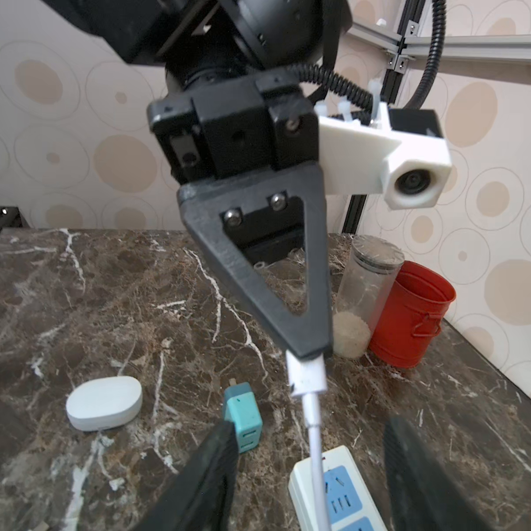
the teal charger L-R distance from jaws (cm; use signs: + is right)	-6.6
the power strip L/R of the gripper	right
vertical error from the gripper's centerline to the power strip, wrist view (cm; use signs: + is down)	19.0
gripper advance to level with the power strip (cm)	6.9
